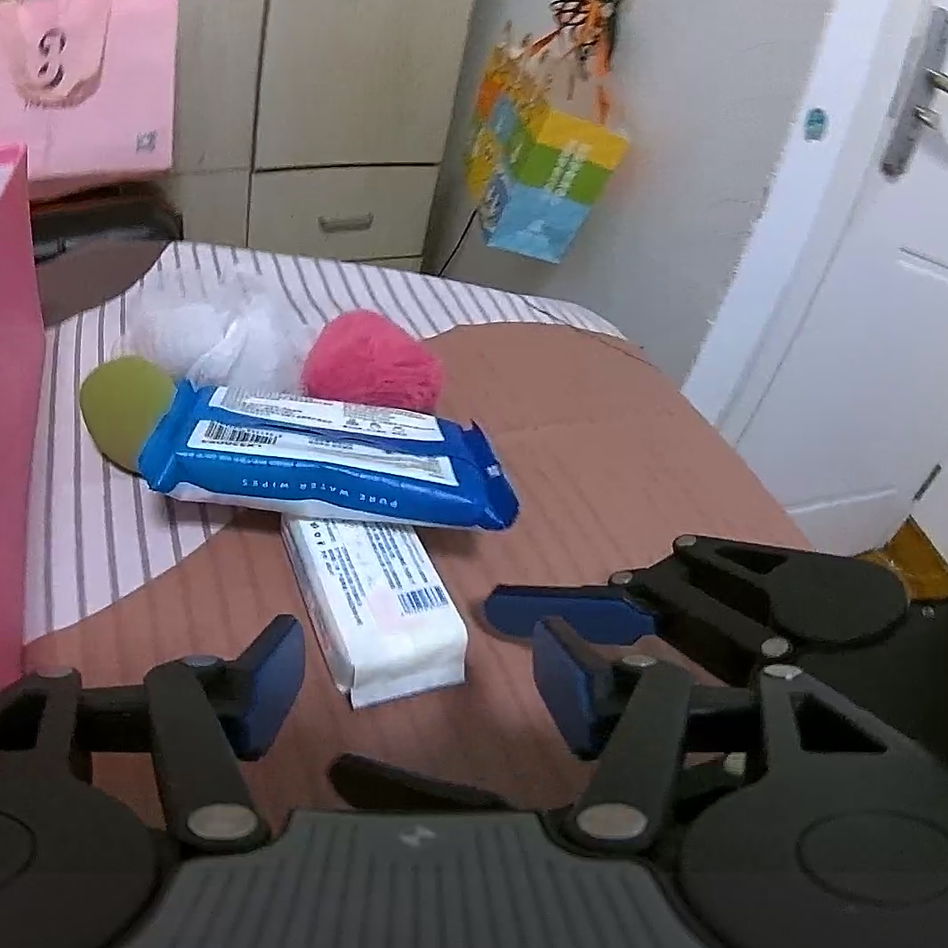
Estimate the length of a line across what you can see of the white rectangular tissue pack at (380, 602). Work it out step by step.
Physical size ≈ 6.3 cm
Endpoints: (352, 523), (414, 695)
Size in the image = sqrt((414 - 352)^2 + (695 - 523)^2) = 183 px
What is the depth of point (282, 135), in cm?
93.2
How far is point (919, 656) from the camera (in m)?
0.128
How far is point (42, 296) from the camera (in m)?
0.357
